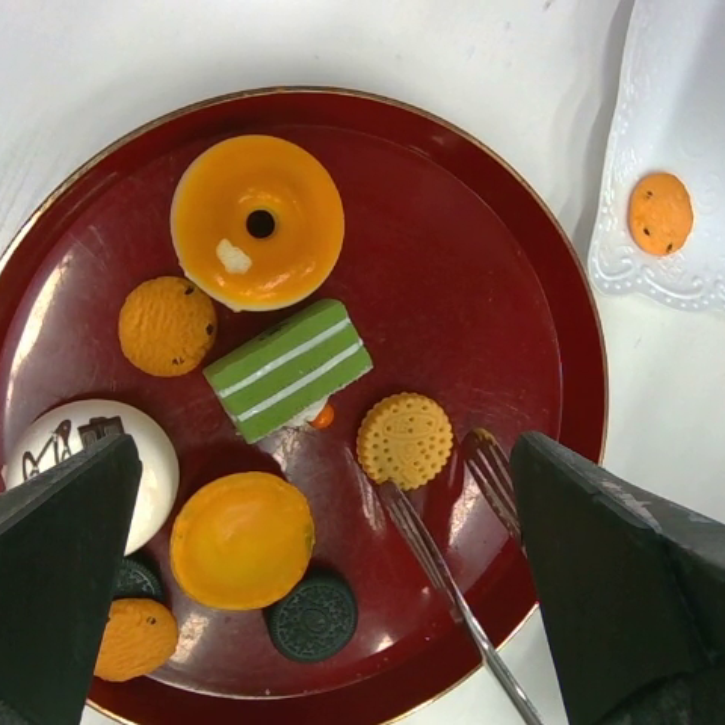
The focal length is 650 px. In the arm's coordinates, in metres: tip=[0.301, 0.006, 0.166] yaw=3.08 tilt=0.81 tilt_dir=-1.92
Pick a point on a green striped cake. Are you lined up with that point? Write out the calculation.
Green striped cake: pixel (275, 378)
Where the gripper would land if lowered vertically: (239, 376)
Offset right in the image: about 0.015 m
Offset up in the image: about -0.002 m
Image right, in the arm's axes = (cos(yaw), sin(yaw)) = (cos(3.08), sin(3.08)) = (-0.998, 0.062)
Image up, in the arm's axes = (-sin(yaw), cos(yaw)) = (-0.062, -0.998)
Move = offset right * image right + offset up * image up = 0.015 * (-0.998, 0.062) + (-0.002) * (-0.062, -0.998) = (-0.015, 0.003) m
Goal = tip + move = (0.301, 0.006) + (-0.015, 0.003) = (0.286, 0.009) m
Distance to move = sqrt((-0.015)^2 + 0.003^2) = 0.015 m
Lined up (within 0.02 m)? 0.015 < 0.02, so yes
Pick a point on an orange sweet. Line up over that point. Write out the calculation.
Orange sweet: pixel (257, 210)
Where the gripper would land if lowered vertically: (239, 376)
Offset right in the image: about 0.009 m
Offset up in the image: about 0.067 m
Image right, in the arm's axes = (cos(yaw), sin(yaw)) = (cos(3.08), sin(3.08)) = (-0.998, 0.062)
Image up, in the arm's axes = (-sin(yaw), cos(yaw)) = (-0.062, -0.998)
Move = offset right * image right + offset up * image up = 0.009 * (-0.998, 0.062) + 0.067 * (-0.062, -0.998) = (-0.013, -0.066) m
Goal = tip + move = (0.301, 0.006) + (-0.013, -0.066) = (0.288, -0.060) m
Distance to move = sqrt((-0.013)^2 + (-0.066)^2) = 0.067 m
Lined up to begin with (within 0.02 m)? 0.067 >= 0.02, so no
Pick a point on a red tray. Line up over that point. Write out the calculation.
Red tray: pixel (456, 280)
Where the gripper would land if lowered vertically: (239, 376)
Offset right in the image: about 0.113 m
Offset up in the image: about 0.039 m
Image right, in the arm's axes = (cos(yaw), sin(yaw)) = (cos(3.08), sin(3.08)) = (-0.998, 0.062)
Image up, in the arm's axes = (-sin(yaw), cos(yaw)) = (-0.062, -0.998)
Move = offset right * image right + offset up * image up = 0.113 * (-0.998, 0.062) + 0.039 * (-0.062, -0.998) = (-0.115, -0.032) m
Goal = tip + move = (0.301, 0.006) + (-0.115, -0.032) = (0.186, -0.026) m
Distance to move = sqrt((-0.115)^2 + (-0.032)^2) = 0.119 m
Lined up to begin with (within 0.02 m)? 0.119 >= 0.02, so no
